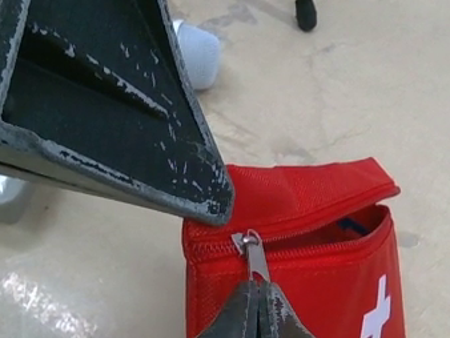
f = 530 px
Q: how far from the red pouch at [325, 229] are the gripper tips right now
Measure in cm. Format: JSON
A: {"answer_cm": 5.2}
